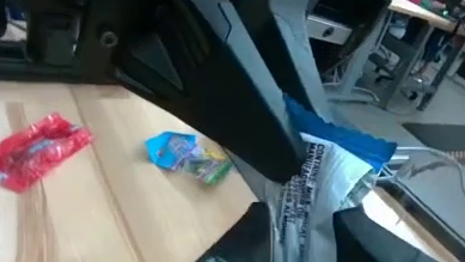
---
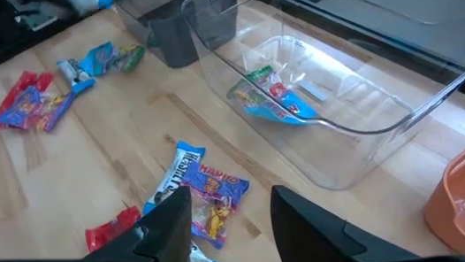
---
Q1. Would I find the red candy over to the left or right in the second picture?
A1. left

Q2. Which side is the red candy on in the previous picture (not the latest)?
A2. left

